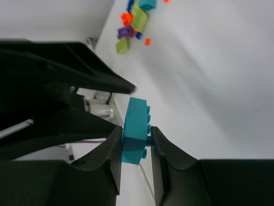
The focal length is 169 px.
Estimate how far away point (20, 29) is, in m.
0.598
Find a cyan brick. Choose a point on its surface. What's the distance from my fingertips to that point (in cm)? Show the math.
Where the fingertips would meet: at (137, 129), depth ≈ 14.9 cm
Cyan brick: at (135, 112), depth ≈ 15.8 cm
Ahead = object depth - fingertip depth = 15.8 - 14.9 = 0.9 cm
Right of the fingertips ≈ -0.2 cm
Down from the fingertips ≈ -1.5 cm
Total distance = √(ahead² + right² + down²) = √(0.9² + (-0.2)² + (-1.5)²) = 1.8 cm
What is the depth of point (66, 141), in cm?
16.6
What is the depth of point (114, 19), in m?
0.560
